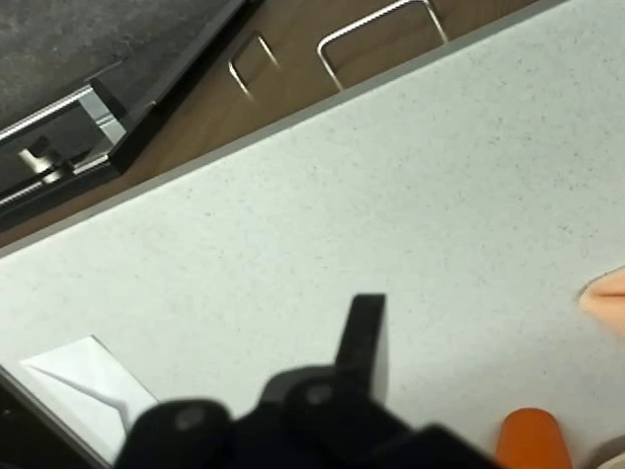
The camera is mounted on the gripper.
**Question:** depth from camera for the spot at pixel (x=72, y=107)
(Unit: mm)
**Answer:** 950 mm from the camera.

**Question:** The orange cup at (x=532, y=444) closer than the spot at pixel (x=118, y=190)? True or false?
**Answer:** True.

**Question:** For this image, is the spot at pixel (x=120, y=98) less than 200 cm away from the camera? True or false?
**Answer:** True.

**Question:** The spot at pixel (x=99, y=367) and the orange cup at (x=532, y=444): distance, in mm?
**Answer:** My estimate is 413 mm.

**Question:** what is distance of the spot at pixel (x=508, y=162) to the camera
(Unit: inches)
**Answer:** 21.1 in, roughly.

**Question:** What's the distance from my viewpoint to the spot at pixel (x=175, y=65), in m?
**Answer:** That's 1.000 m.

